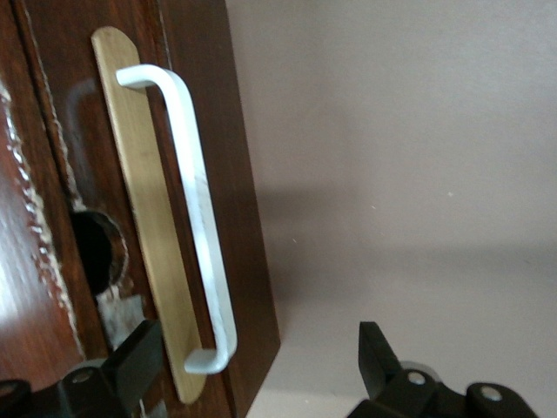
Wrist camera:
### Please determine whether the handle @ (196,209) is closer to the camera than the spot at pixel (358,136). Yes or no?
yes

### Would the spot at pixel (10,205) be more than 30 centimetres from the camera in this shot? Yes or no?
no

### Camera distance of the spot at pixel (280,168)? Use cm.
31.1 centimetres

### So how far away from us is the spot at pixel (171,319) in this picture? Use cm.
18.2 centimetres

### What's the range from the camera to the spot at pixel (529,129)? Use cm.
24.6 centimetres

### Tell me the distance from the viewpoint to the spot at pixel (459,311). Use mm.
292 millimetres

